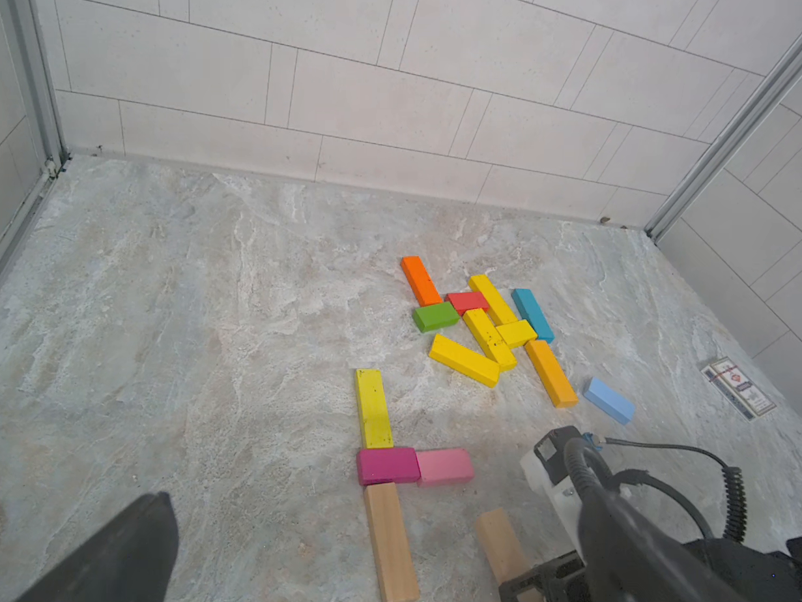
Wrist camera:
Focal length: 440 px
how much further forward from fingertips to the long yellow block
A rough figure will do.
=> ~28 cm
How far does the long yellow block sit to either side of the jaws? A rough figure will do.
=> 1 cm to the left
